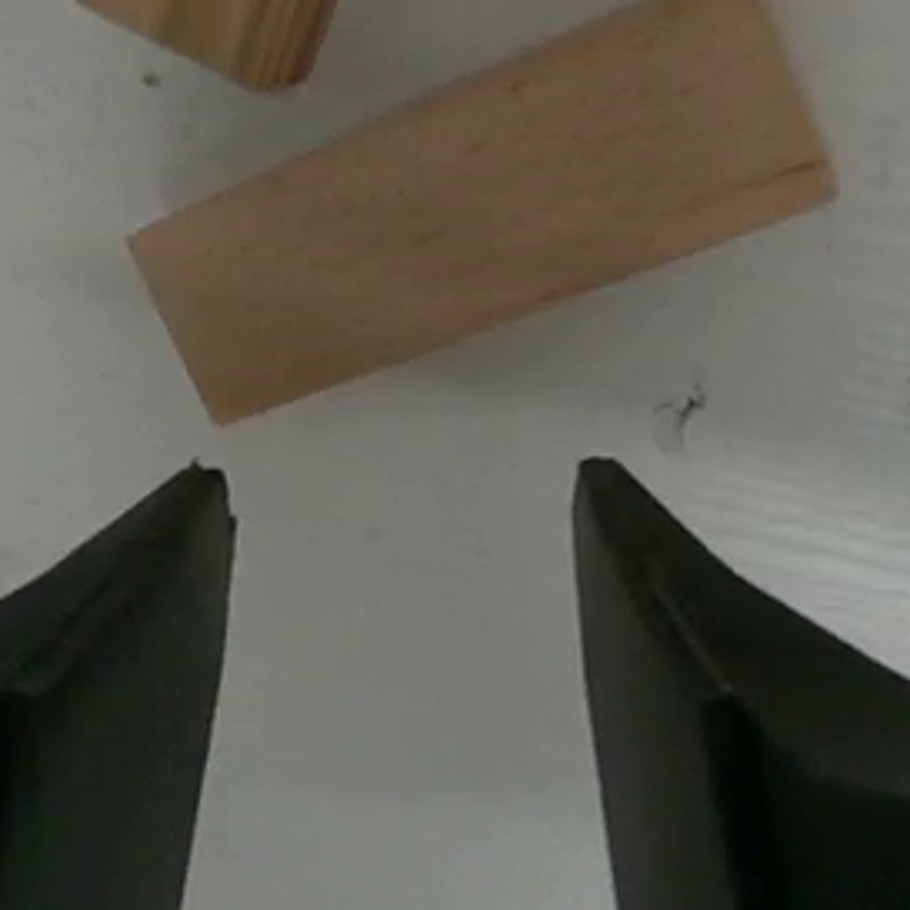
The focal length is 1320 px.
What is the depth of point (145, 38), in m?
0.185
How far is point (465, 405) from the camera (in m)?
0.189
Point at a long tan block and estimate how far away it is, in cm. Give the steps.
Pixel: (645, 141)
Edges: (166, 320), (794, 77)
Span in the image = sqrt((794 - 166)^2 + (320 - 77)^2) = 673 px
True span ≈ 8.8 cm
Distance = focal length * true span / span in the image = 1320 * 8.8 / 673 = 17.3 cm
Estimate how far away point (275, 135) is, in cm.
18.4
